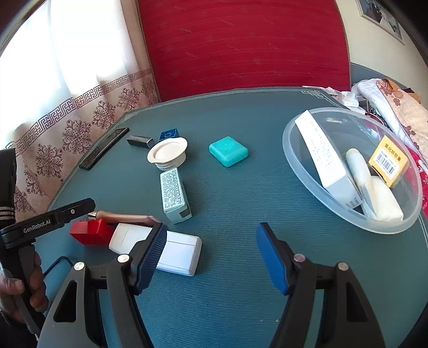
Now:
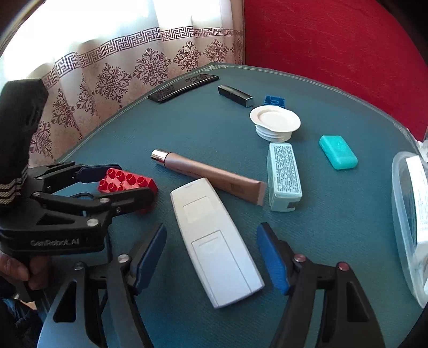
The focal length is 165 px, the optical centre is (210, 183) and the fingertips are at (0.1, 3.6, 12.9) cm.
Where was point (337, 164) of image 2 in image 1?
[226, 162]
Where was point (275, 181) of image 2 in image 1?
[163, 202]
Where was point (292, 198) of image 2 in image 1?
[179, 209]
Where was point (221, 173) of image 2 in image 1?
[127, 217]
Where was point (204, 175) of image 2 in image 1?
[120, 221]
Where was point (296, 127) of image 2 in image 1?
[182, 150]
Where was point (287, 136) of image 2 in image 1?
[180, 161]
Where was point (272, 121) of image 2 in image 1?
[163, 154]
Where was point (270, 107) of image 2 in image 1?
[162, 143]
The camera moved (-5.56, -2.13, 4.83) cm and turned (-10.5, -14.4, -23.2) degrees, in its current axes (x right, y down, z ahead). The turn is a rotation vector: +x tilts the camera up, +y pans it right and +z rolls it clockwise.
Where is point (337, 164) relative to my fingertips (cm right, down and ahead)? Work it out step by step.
In image 1: (226, 162)
Lens distortion: too large to triangulate
Depth ~ 14.2 cm
Right of the camera ~ 14.1 cm
Down from the camera ~ -2.1 cm
Offset = (right, down, depth) - fingertips = (14.1, -2.1, 14.2) - (0.1, 3.6, 12.9) = (14.0, -5.7, 1.3) cm
Between the fingers? no
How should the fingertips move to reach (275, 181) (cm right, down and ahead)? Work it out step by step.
In image 1: (163, 202)
Lens distortion: too large to triangulate
Depth ~ 12.4 cm
Right of the camera ~ 5.1 cm
Down from the camera ~ -0.1 cm
Offset = (right, down, depth) - fingertips = (5.1, -0.1, 12.4) - (0.1, 3.6, 12.9) = (5.0, -3.7, -0.5) cm
Between the fingers? no
